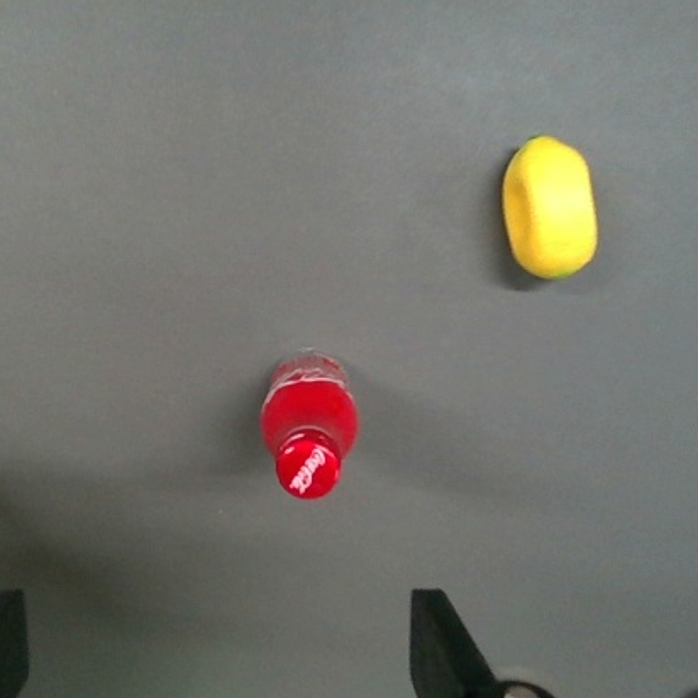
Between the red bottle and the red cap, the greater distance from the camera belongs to the red bottle.
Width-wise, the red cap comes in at 2.6 cm.
